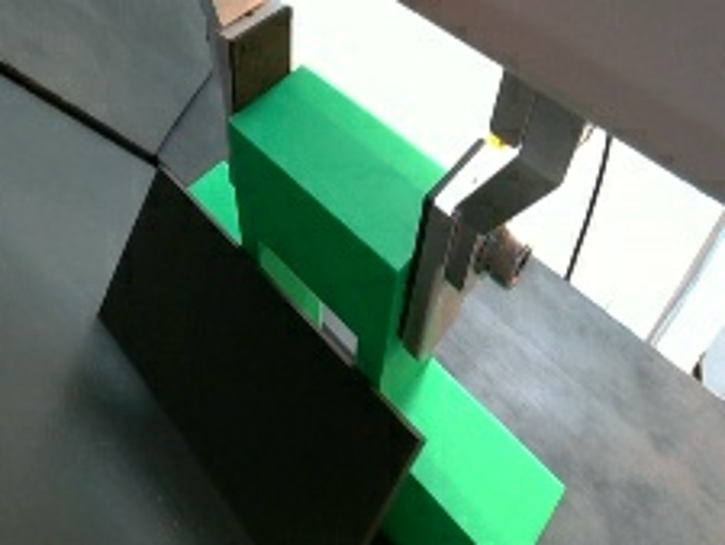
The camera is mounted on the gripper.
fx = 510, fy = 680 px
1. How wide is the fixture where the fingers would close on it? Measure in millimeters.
51
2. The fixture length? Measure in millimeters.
117
